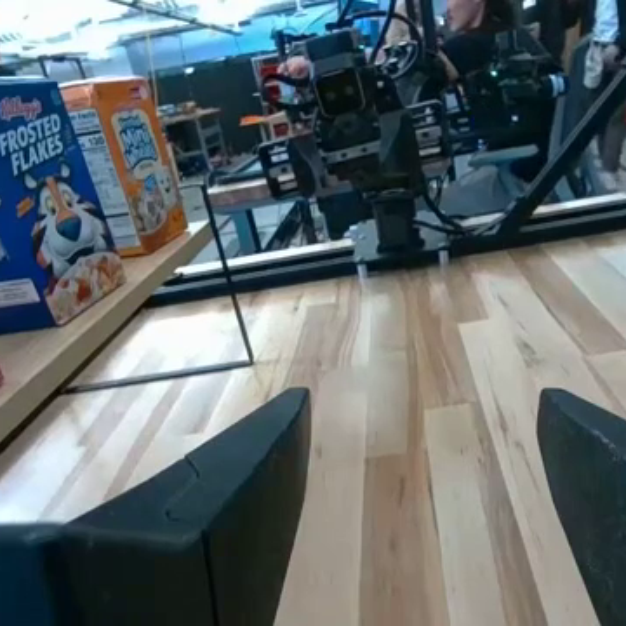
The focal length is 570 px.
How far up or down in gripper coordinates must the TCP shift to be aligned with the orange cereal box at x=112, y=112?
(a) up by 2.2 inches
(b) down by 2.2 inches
a
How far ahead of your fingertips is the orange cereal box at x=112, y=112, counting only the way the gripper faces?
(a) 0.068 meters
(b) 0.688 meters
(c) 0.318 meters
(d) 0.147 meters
c
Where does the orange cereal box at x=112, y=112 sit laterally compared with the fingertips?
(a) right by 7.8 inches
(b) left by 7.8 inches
b
